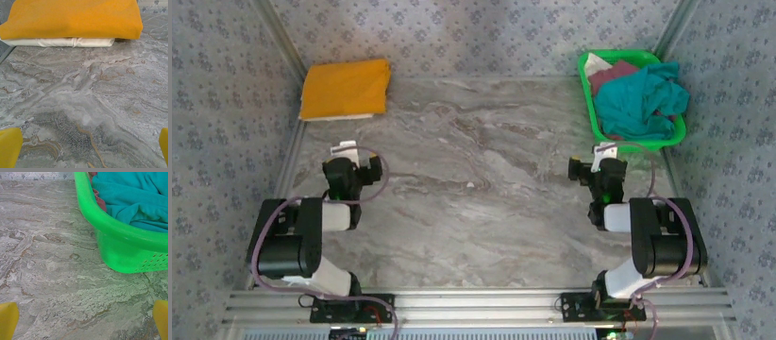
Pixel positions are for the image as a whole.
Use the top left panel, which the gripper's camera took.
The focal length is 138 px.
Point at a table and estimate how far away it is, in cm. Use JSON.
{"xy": [121, 105], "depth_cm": 18.4}
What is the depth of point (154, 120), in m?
0.17
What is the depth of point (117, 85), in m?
0.21
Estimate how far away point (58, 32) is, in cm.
24.8
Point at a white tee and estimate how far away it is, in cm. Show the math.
Position in the image: (58, 42)
Edge pixels: (3, 42), (113, 42)
Size in the image = 113 - 3 = 110 px
Real size ≈ 23.2 cm
Distance from the camera = focal length * real size / size in the image = 138 * 23.2 / 110 = 29.1 cm
